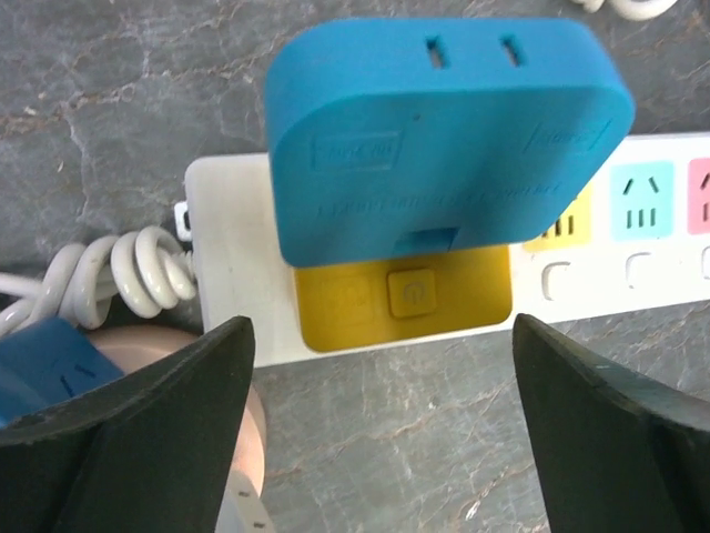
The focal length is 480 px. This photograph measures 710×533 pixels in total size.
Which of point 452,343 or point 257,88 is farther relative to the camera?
point 452,343

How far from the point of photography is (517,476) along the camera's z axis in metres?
0.243

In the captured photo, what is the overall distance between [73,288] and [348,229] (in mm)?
121

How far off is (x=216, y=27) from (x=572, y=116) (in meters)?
0.162

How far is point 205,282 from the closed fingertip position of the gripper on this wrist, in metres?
0.067

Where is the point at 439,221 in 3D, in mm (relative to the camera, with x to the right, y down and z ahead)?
(18, -9, 99)

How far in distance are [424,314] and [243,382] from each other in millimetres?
56

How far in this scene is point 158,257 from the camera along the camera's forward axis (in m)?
0.174

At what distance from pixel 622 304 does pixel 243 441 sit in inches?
6.72

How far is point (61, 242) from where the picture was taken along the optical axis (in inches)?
7.59

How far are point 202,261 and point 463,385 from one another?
5.33 inches

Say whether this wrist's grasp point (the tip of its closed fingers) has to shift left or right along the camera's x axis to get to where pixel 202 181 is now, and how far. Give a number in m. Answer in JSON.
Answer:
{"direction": "left", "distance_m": 0.061}

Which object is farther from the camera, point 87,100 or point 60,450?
point 87,100

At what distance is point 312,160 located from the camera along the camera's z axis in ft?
0.250

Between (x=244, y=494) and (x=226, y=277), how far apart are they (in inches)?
2.97

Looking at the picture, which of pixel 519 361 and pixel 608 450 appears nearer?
pixel 608 450

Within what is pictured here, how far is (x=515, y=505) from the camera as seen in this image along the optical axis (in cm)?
24.5

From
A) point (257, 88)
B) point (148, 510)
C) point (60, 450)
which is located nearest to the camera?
point (60, 450)

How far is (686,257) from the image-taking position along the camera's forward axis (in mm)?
209

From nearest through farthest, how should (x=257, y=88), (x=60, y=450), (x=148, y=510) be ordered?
1. (x=60, y=450)
2. (x=148, y=510)
3. (x=257, y=88)

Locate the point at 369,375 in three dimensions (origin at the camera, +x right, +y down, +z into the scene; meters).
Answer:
(0.007, 0.051, 0.222)

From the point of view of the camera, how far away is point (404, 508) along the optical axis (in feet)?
0.768

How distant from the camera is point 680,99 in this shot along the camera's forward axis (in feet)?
0.762

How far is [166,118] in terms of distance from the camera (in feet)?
0.635

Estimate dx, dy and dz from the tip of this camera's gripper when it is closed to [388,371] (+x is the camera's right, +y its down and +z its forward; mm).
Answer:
(8, 30, 75)

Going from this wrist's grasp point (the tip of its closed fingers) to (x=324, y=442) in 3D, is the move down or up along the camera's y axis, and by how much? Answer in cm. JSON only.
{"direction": "down", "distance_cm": 6.2}

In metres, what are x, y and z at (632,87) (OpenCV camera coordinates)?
(0.138, -0.089, 0.227)
